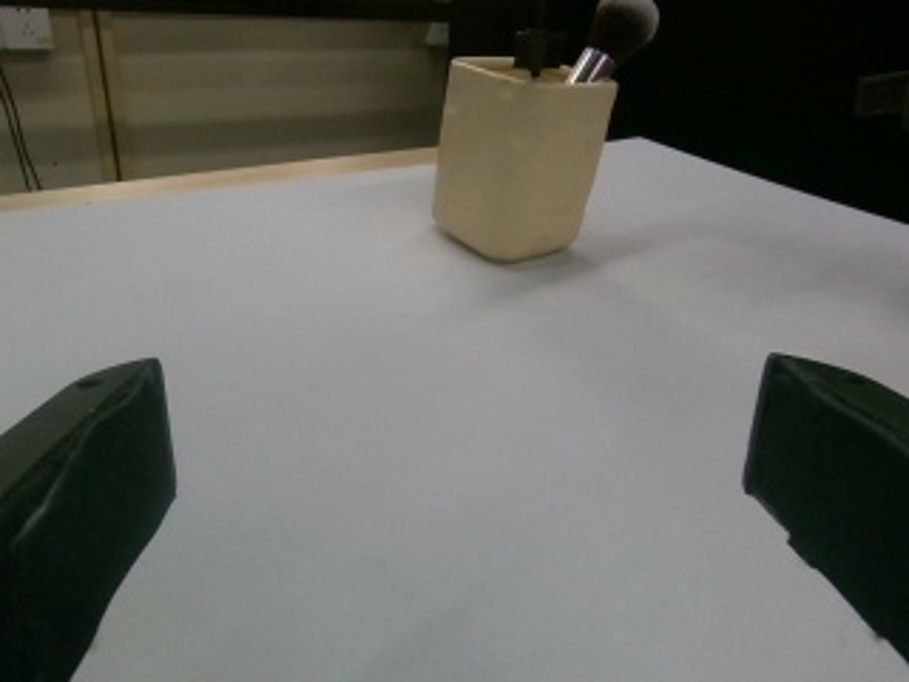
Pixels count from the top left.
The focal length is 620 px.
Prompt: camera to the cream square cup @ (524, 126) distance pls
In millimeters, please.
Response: 337 millimeters

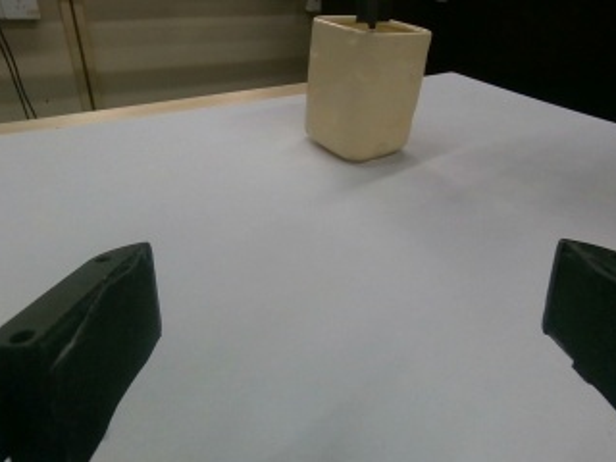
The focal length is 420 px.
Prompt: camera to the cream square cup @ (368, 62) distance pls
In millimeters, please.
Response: 319 millimeters

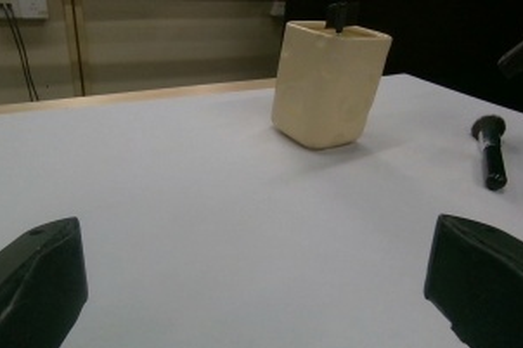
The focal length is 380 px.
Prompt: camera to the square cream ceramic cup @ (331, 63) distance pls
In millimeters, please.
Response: 328 millimeters

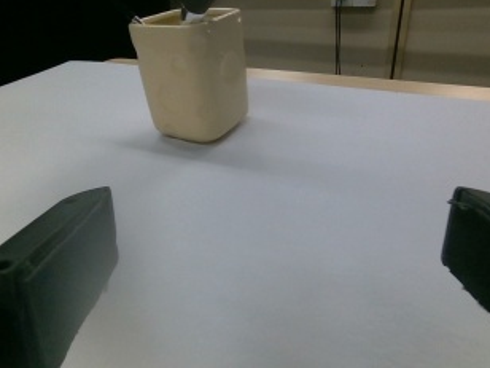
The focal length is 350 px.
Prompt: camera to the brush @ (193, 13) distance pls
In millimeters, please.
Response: 268 millimeters

